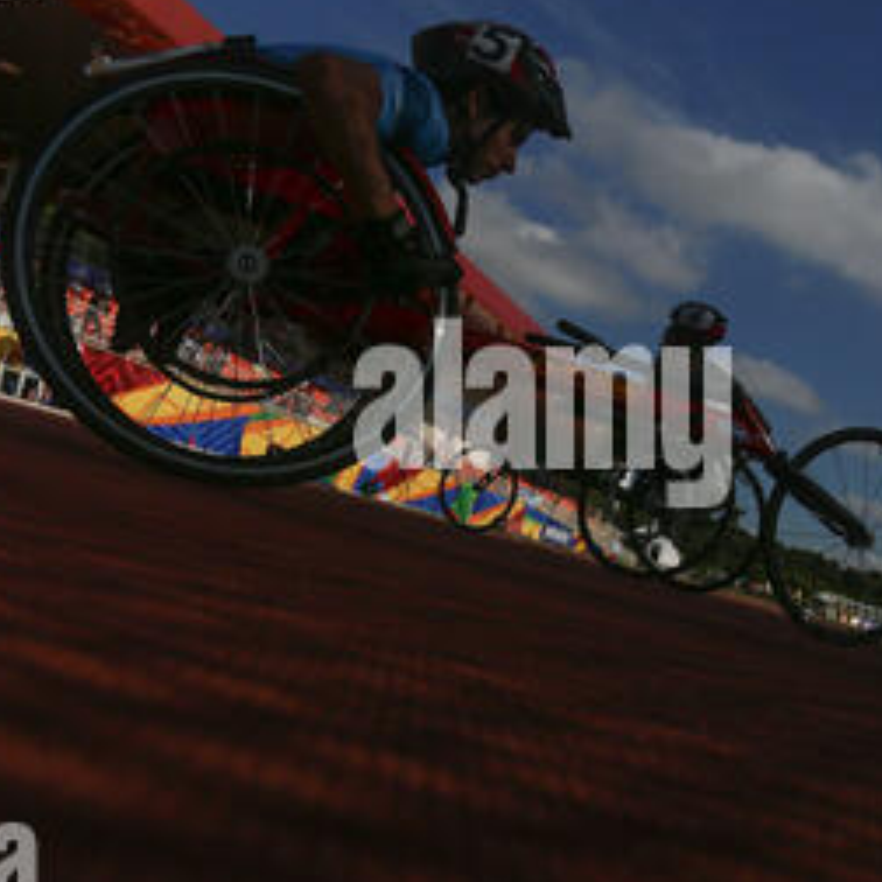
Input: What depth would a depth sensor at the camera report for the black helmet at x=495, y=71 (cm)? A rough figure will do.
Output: Roughly 180 centimetres.
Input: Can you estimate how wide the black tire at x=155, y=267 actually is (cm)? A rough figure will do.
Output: I'd estimate 68 centimetres.
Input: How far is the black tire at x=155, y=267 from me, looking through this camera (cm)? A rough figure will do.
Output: I'd estimate 174 centimetres.
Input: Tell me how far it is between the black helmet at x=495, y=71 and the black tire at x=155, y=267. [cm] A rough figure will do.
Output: Roughly 63 centimetres in a straight line.
